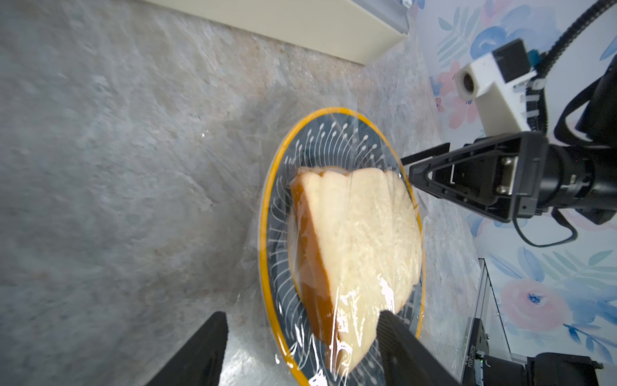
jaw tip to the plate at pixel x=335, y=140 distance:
4.9 inches
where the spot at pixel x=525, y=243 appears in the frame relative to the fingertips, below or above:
above
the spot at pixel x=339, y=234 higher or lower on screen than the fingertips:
higher
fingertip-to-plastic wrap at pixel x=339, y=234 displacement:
right by 0.9 inches, up by 0.1 inches, forward by 2.2 inches
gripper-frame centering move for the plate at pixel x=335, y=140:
right by 1.0 inches, up by 1.9 inches
